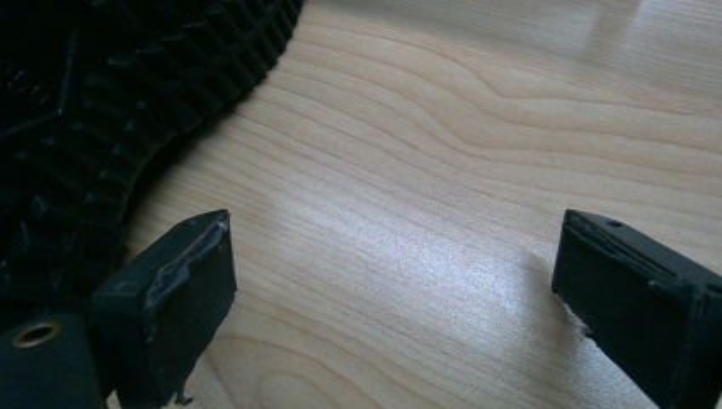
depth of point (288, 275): 12 centimetres.
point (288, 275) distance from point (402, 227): 4 centimetres.
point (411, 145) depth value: 13 centimetres.
